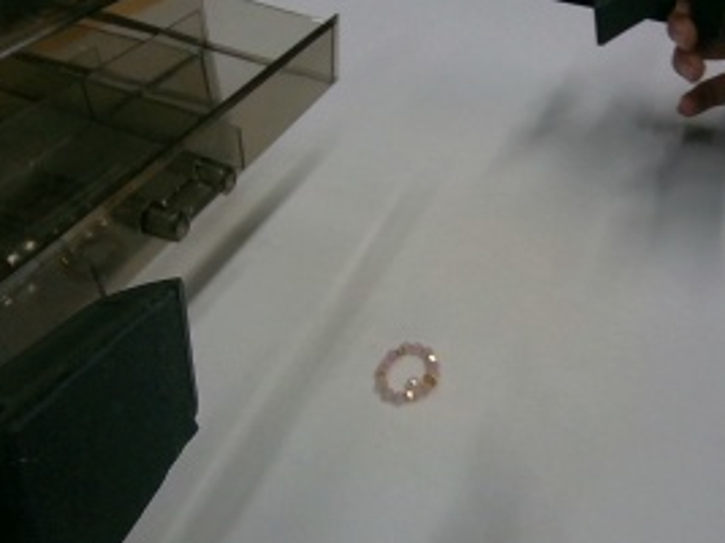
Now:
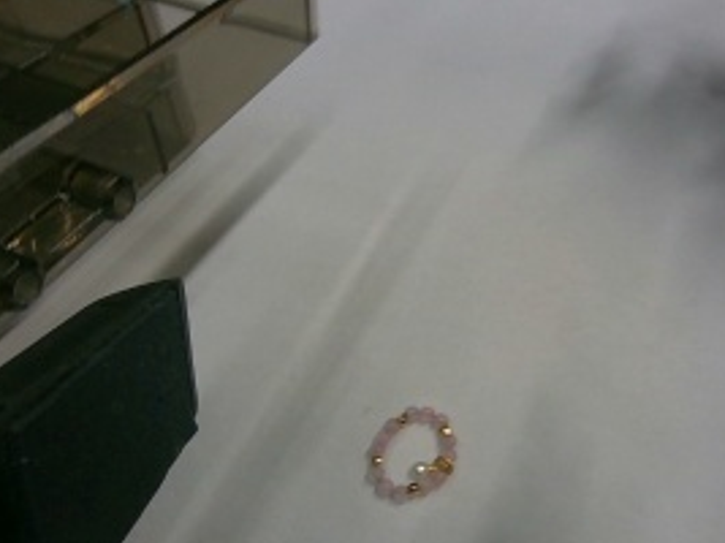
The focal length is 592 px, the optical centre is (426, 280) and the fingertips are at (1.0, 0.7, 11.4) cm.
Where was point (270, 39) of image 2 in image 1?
[307, 80]
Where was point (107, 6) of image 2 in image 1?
[181, 56]
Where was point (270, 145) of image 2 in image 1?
[291, 161]
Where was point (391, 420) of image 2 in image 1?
[392, 351]
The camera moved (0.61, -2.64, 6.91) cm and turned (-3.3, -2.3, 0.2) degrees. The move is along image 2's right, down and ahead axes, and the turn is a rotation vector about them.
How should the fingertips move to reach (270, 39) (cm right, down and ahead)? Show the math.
Same point in image 1: (307, 80)
Lens distortion: small
Without the rotation = (307, 80) rotated by (3.3, 2.3, -0.2) degrees = (329, 43)
Shift in x = 329 - 270 = 59 px
Pixels from centre = 329 - 426 = -97 px
Depth = (focal length * move right - pixels from centre * move ahead) / shift = (592 * 0.61 - (-97) * 6.91) / 59 = (361.12 - (-670.27)) / 59 = 1031.39 / 59 = 17.5 cm
Right of the camera = (x - centre x) * depth / focal length = (270 - 426) * 17.5 / 592 = -4.6 cm
Down from the camera = (y - centre y) * depth / focal length = (39 - 280) * 17.5 / 592 = -7.1 cm
From the fingertips = (right, down, depth) - fingertips = (-4.6, -7.1, 17.5) - (1.0, 0.7, 11.4) = (-5.6, -7.8, 6.1) cm
Between the fingers? no
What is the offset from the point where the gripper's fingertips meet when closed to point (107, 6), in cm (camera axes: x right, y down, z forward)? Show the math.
Same point in image 1: (181, 56)
Lens distortion: small
Without the rotation = (181, 56) rotated by (3.3, 2.3, -0.2) degrees = (202, 21)
Shift in x = 202 - 107 = 95 px
Pixels from centre = 202 - 426 = -224 px
Depth = (focal length * move right - pixels from centre * move ahead) / shift = (592 * 0.61 - (-224) * 6.91) / 95 = (361.12 - (-1547.84)) / 95 = 1908.96 / 95 = 20.1 cm
Right of the camera ≈ -11.0 cm
Down from the camera ≈ -9.4 cm
From the fingertips = (right, down, depth) - fingertips = (-11.0, -9.4, 20.1) - (1.0, 0.7, 11.4) = (-12.0, -10.1, 8.7) cm
Between the fingers? no
